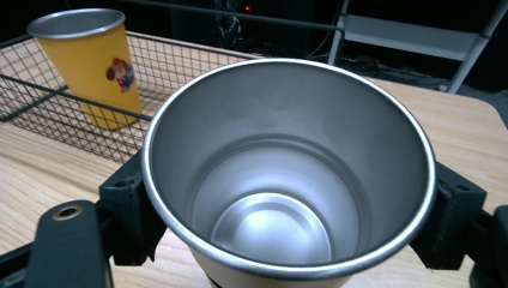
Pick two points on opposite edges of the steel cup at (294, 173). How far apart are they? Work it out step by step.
Real span: about 7.2 cm
Endpoints: (143, 173), (434, 173)
Span in pixels = 434 - 143 = 291 px
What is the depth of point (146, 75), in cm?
41.1
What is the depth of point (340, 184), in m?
0.107
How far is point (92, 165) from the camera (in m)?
0.267
